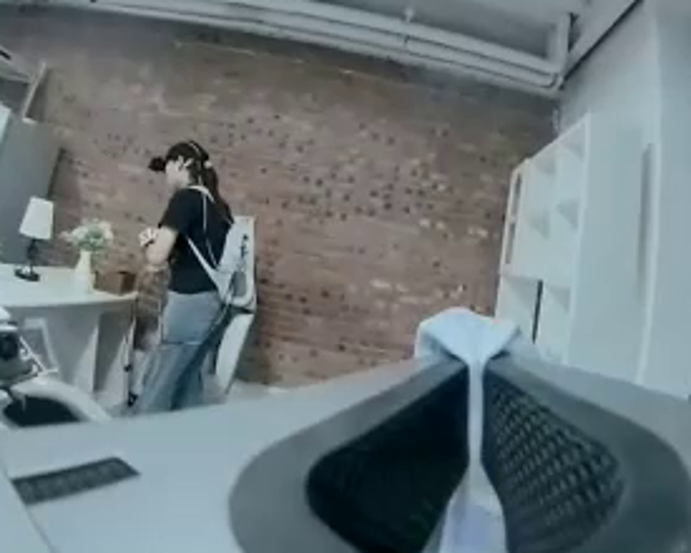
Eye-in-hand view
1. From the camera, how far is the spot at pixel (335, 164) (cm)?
239.3 centimetres
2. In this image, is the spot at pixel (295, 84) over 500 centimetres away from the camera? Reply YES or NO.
NO
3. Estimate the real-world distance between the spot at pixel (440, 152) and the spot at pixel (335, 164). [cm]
68.1 centimetres
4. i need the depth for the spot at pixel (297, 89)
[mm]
2401 millimetres
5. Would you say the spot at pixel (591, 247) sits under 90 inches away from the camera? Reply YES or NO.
YES
